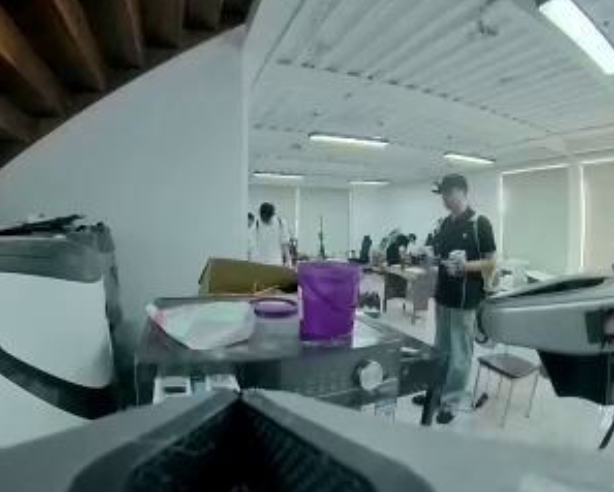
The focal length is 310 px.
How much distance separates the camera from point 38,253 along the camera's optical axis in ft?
1.76

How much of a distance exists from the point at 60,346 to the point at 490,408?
281.9 centimetres

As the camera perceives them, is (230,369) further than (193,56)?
No

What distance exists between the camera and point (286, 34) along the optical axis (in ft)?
5.89

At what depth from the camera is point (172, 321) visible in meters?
0.62

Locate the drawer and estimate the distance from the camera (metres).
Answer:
[180,381], 0.536 metres

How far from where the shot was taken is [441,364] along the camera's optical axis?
127.4 cm

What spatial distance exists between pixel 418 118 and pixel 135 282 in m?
3.98

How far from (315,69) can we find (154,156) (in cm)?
186.0

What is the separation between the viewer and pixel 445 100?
3.40 metres

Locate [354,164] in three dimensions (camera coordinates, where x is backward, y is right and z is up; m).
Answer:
(-4.987, 0.781, 1.296)

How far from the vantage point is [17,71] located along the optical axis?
82.6 cm

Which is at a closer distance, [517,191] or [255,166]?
[255,166]

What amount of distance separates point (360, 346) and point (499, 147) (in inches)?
216.90

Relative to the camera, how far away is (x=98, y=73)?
1296 millimetres

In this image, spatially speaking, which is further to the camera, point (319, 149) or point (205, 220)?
point (319, 149)

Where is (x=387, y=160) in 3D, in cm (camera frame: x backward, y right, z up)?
(-495.3, 130.7, 134.9)

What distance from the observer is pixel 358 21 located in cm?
200.3
